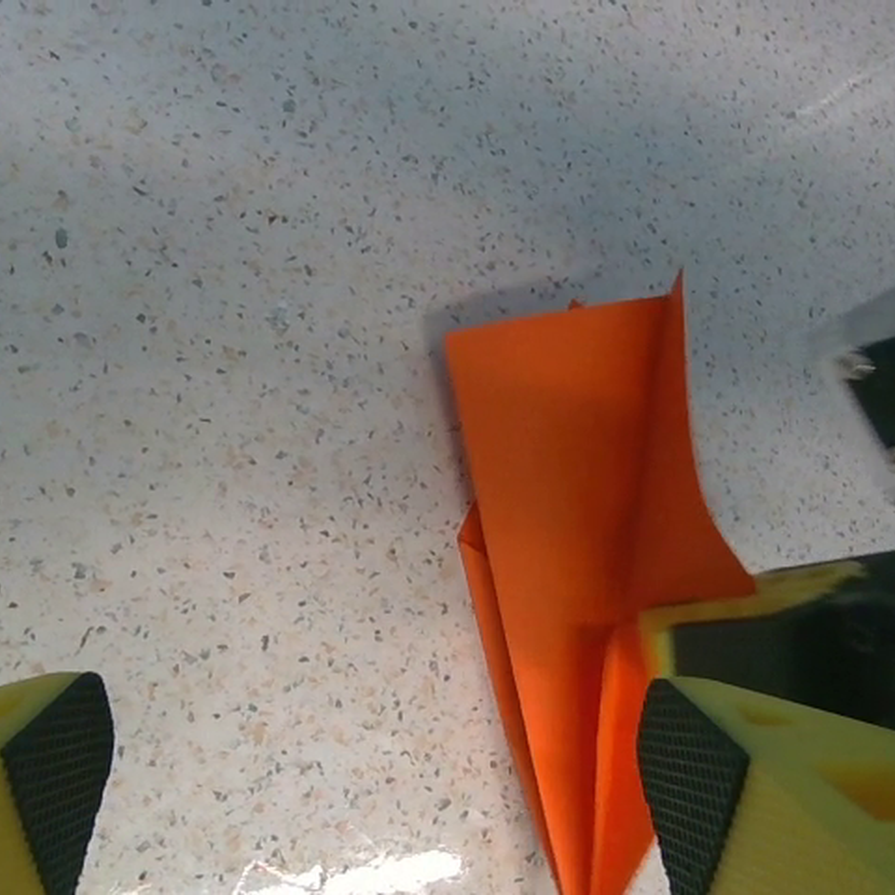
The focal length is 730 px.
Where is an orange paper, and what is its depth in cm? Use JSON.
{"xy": [590, 530], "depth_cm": 24.1}
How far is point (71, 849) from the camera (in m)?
0.084
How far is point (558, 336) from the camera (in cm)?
24.5
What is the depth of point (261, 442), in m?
0.213
